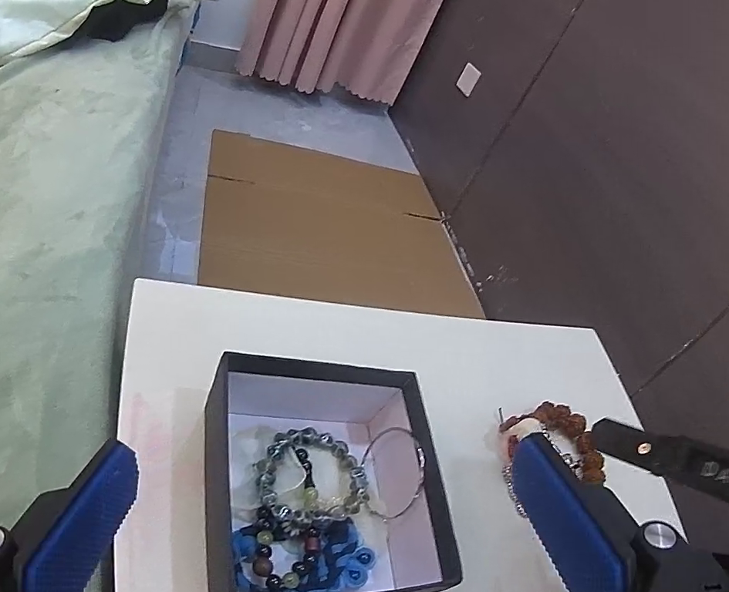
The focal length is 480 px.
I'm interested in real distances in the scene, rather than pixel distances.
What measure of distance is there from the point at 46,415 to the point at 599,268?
93.8cm

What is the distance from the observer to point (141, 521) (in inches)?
7.68

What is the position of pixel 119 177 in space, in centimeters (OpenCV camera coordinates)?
(-21.2, -10.5, 36.7)

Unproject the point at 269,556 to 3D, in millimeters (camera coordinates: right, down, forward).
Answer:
(-44, 126, 201)

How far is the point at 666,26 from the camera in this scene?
0.706m

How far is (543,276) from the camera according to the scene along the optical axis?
1022mm

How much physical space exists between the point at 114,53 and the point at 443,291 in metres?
0.909

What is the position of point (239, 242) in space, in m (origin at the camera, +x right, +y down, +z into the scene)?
(-0.274, -0.119, 1.017)

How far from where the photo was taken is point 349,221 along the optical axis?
4.020 ft

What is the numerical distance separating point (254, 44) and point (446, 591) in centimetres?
162.8

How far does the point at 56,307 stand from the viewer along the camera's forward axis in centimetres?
25.3

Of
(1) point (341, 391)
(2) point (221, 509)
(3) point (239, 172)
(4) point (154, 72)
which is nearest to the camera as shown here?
(2) point (221, 509)

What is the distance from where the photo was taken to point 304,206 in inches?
47.07

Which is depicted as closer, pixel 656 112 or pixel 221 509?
pixel 221 509

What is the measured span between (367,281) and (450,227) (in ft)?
1.350

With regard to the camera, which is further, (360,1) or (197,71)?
(197,71)

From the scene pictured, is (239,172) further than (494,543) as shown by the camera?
Yes

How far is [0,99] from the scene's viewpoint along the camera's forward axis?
35.6 centimetres

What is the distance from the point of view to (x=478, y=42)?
1300mm

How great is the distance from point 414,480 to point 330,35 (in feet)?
5.101

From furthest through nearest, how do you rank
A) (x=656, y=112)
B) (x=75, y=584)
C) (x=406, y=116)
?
(x=406, y=116)
(x=656, y=112)
(x=75, y=584)

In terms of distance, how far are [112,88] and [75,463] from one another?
17.18 inches

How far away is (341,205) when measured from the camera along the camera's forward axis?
1.262 m
